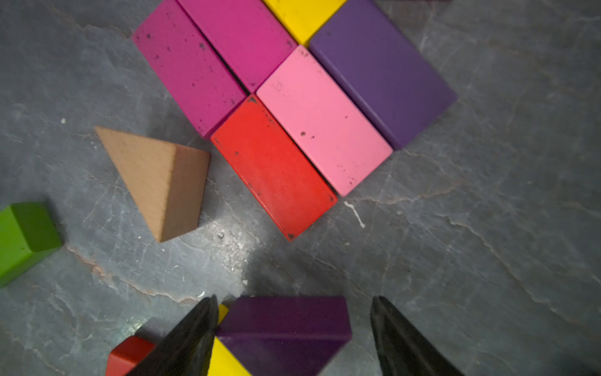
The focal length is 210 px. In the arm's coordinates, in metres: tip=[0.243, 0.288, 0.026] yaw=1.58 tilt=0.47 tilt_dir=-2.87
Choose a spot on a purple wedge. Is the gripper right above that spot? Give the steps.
Purple wedge: at (286, 325)
Going straight down, the gripper lands at: (295, 307)
Gap right in the image: about -0.003 m
Gap up in the image: about -0.004 m
Image right, in the arm's axes = (cos(yaw), sin(yaw)) = (cos(1.58), sin(1.58)) = (-0.009, 1.000)
Image up, in the arm's axes = (-sin(yaw), cos(yaw)) = (-1.000, -0.009)
Move = gap right * image right + gap up * image up = -0.003 * (-0.009, 1.000) + (-0.004) * (-1.000, -0.009) = (0.004, -0.003) m
Target = tip + move = (0.243, 0.288) + (0.004, -0.003) = (0.247, 0.285) m
Distance to move = sqrt(0.004^2 + (-0.003)^2) = 0.005 m
Lined up (within 0.02 m)? 0.005 < 0.02, so yes
